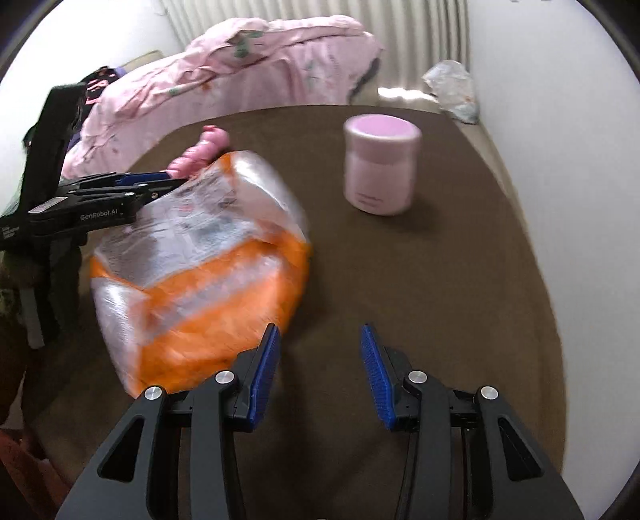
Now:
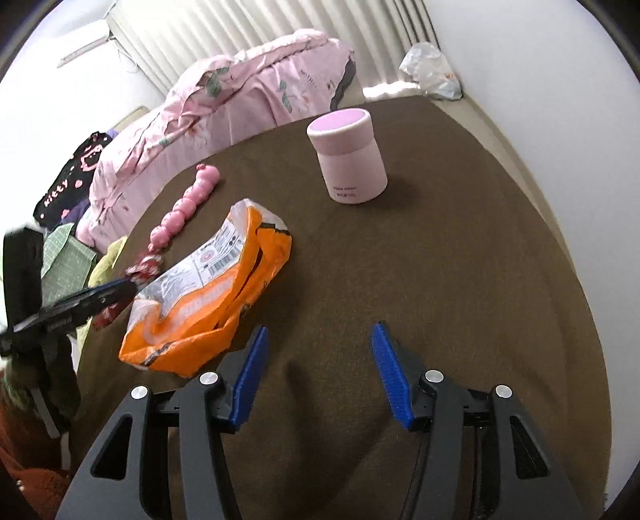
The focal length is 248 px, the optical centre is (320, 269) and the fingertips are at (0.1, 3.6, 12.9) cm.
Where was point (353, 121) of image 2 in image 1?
[397, 133]
